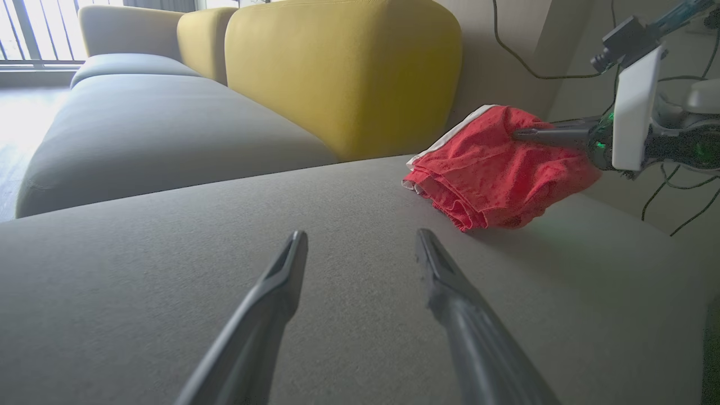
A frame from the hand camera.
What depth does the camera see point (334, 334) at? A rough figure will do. 7 inches
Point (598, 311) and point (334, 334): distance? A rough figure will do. 10 inches
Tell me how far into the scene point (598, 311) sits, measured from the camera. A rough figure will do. 10 inches
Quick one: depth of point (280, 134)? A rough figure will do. 26 inches
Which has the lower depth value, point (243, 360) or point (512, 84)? point (243, 360)
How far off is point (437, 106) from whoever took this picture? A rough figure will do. 28 inches
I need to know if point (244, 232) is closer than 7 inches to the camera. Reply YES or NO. NO
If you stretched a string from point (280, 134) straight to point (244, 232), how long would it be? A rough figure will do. 18 inches
